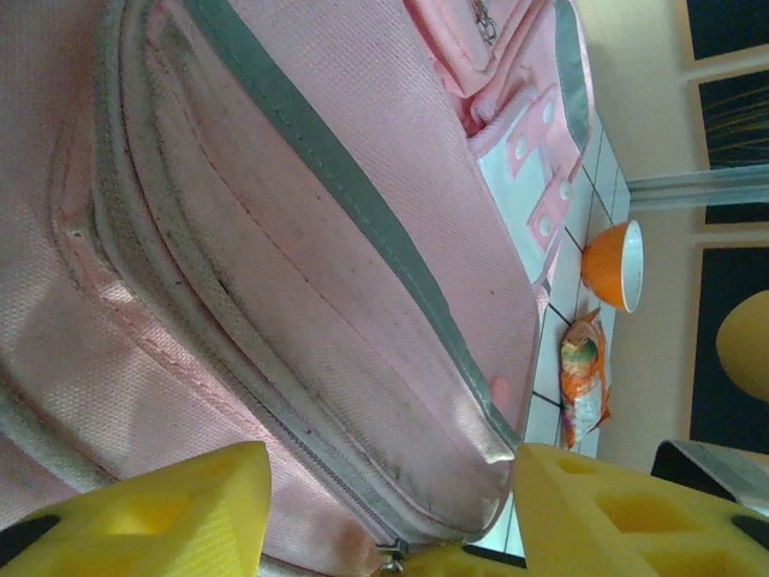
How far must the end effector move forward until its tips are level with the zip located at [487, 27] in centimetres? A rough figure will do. 18
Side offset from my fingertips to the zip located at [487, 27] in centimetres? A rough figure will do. right: 5
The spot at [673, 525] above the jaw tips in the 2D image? no
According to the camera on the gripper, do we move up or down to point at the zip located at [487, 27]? up
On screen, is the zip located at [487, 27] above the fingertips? yes
